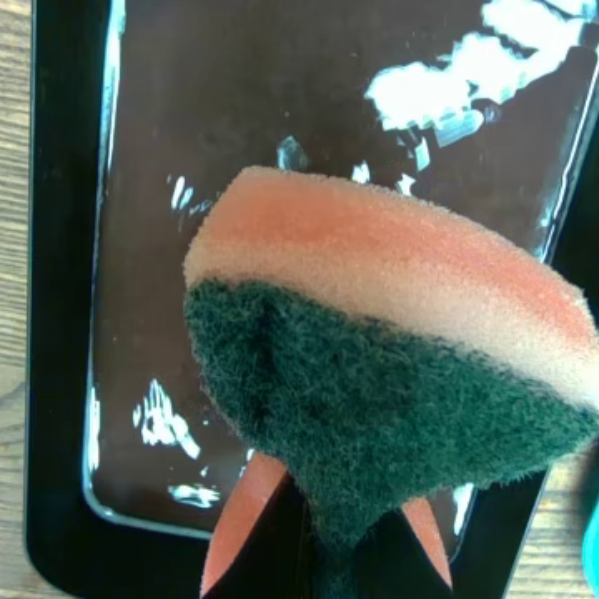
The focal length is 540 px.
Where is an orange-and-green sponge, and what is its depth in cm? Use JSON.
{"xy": [398, 360], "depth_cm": 5.9}
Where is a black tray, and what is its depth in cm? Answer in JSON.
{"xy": [62, 333], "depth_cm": 19.8}
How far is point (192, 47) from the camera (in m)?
0.186
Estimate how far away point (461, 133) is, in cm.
19.4
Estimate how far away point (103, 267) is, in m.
0.210
